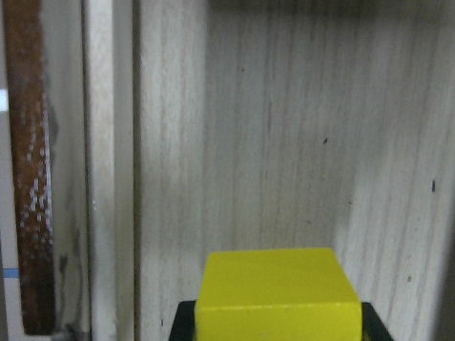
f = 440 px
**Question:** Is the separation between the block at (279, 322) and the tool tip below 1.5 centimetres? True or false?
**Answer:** false

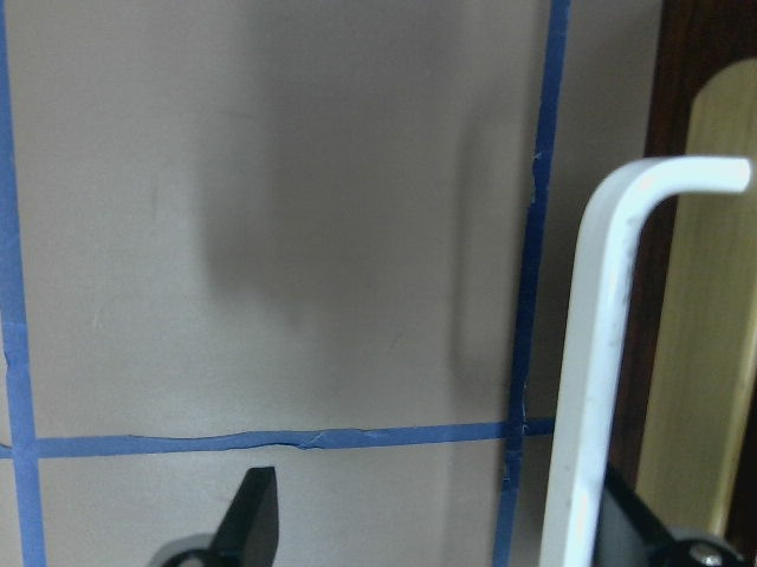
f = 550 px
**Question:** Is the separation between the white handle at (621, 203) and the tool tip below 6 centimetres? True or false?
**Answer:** false

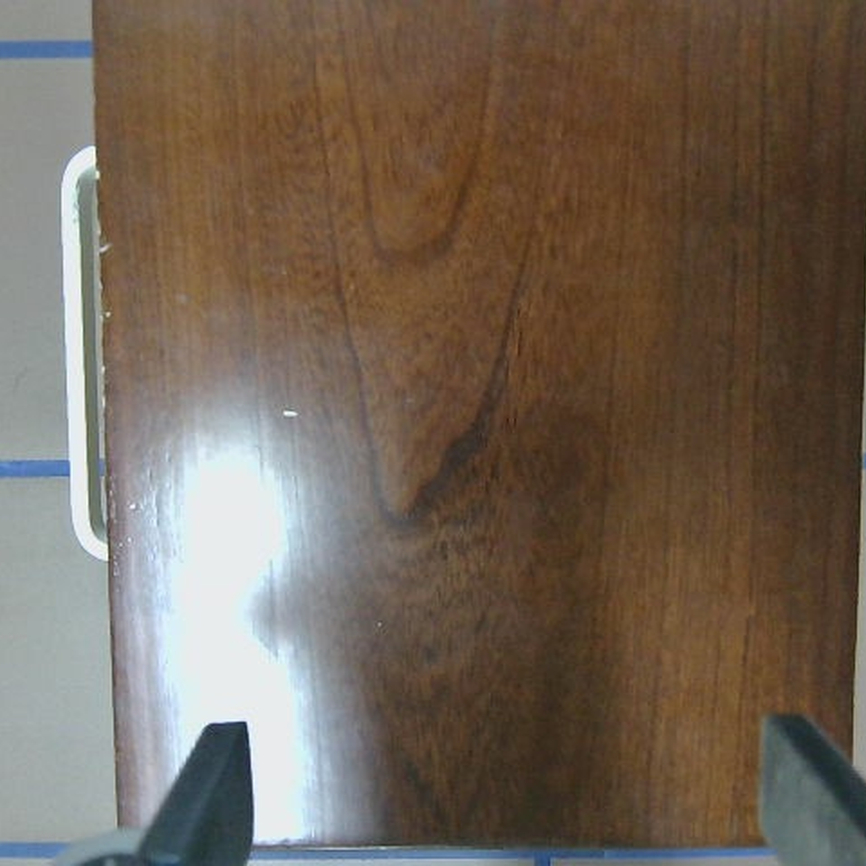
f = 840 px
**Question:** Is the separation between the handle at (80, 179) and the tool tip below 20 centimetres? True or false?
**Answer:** false

